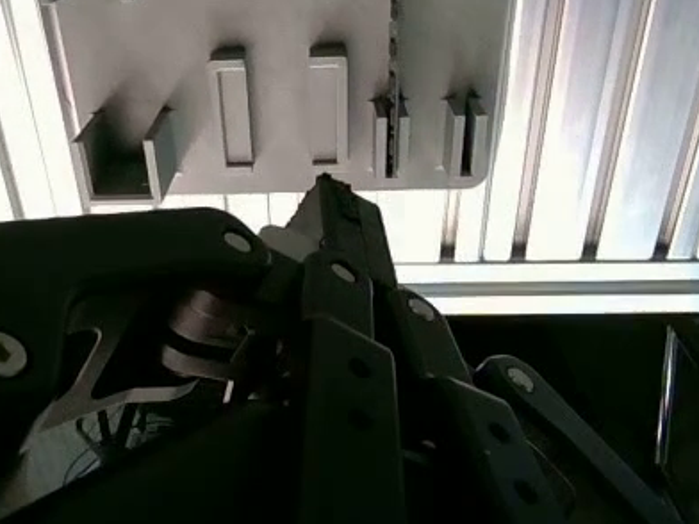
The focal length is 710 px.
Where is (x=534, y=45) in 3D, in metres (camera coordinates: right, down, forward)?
(0.087, -0.103, 0.345)

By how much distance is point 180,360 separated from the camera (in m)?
0.110

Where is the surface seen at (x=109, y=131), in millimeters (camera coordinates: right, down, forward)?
(-122, -67, 353)

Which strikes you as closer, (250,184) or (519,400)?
(519,400)

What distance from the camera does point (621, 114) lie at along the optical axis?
0.366 meters

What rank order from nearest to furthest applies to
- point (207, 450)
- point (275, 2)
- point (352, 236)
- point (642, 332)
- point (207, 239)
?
point (207, 450) → point (207, 239) → point (352, 236) → point (275, 2) → point (642, 332)

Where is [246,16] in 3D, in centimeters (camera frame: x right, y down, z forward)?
(-4.8, -11.4, 32.6)

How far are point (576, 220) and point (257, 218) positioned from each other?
0.572ft

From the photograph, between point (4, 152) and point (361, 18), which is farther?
point (4, 152)

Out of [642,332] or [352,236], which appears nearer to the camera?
[352,236]

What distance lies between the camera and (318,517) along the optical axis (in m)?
0.070

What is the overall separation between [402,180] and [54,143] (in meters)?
0.184

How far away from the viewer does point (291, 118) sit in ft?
1.152

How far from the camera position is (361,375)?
3.86 inches

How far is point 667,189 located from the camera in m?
0.389

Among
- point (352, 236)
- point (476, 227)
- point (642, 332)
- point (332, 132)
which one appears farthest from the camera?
point (642, 332)

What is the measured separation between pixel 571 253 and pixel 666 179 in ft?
0.202

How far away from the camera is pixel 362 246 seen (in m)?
0.147

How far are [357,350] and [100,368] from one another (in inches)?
1.48

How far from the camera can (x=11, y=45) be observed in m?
0.334

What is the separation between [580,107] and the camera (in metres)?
0.363

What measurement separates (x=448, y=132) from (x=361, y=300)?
240 millimetres
